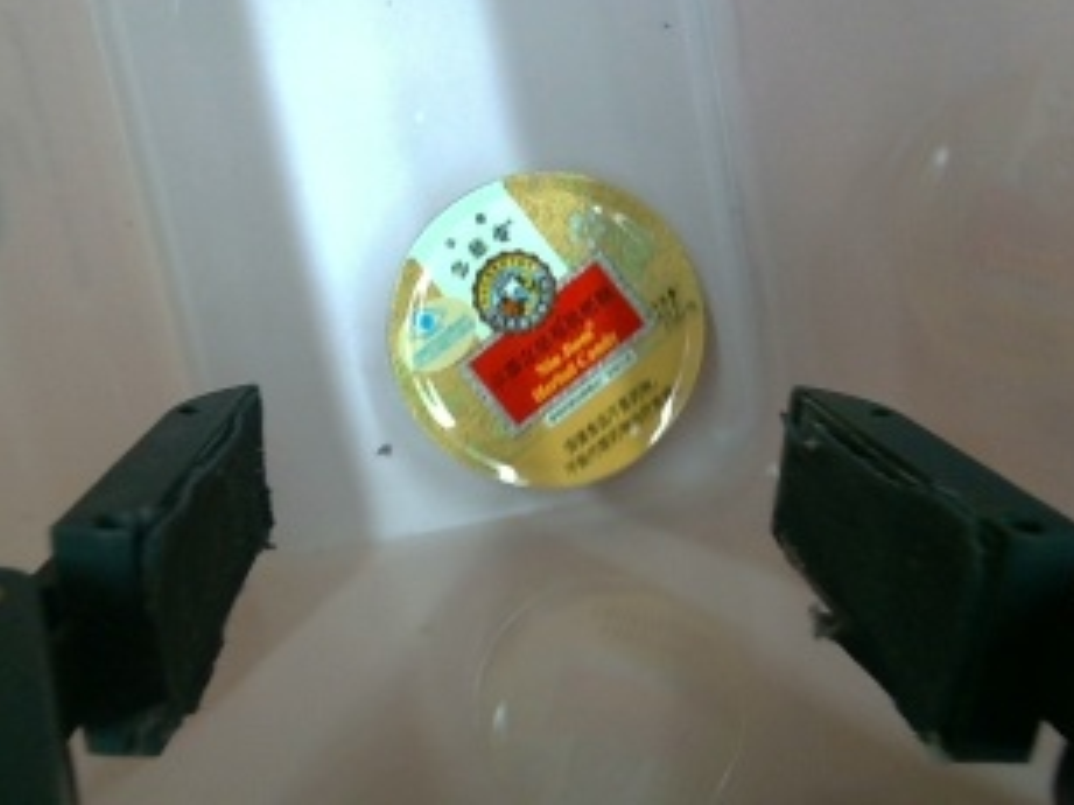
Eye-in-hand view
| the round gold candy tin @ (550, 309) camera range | 16.6 centimetres |
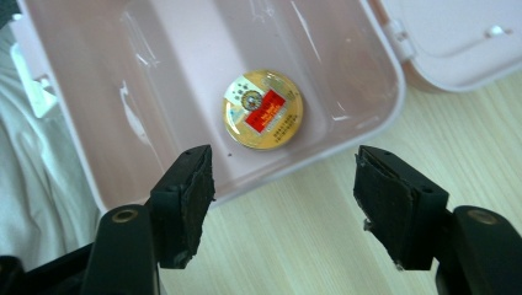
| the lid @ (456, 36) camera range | 16.0 centimetres |
